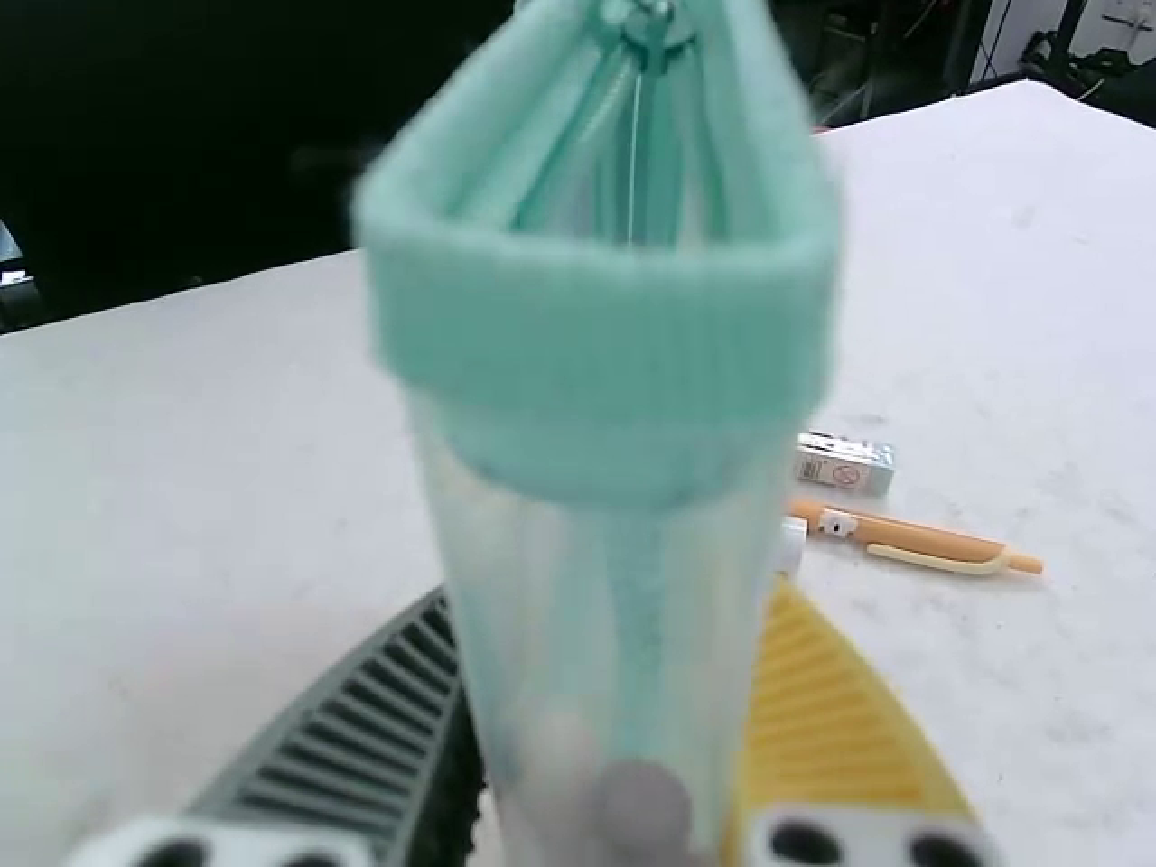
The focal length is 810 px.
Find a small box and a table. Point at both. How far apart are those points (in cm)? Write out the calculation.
Small box: at (842, 465), depth ≈ 32.3 cm
Table: at (179, 468), depth ≈ 33.9 cm
Gap across the image ≈ 26.9 cm
Depth gap = 33.9 - 32.3 = 1.6 cm
Distance = √(gap across the image² + depth gap²) = √(26.9² + 1.6²) = 26.9 cm
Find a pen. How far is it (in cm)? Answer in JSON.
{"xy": [913, 539], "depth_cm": 29.9}
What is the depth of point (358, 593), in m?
0.288
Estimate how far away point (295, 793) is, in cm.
8.0
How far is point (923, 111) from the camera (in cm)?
64.3
